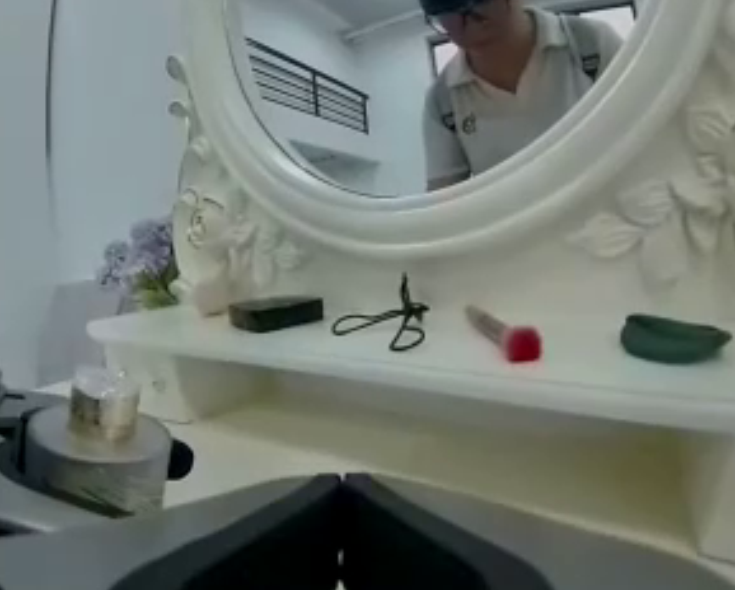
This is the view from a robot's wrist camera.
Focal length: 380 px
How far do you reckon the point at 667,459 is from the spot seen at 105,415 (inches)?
12.5
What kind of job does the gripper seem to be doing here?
Handling or tidying items on a vanity
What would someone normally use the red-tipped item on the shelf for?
It looks like a makeup brush, used for applying powder or blush to the face.
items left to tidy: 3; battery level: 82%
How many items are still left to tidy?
3 items
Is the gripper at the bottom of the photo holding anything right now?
No, nothing visible
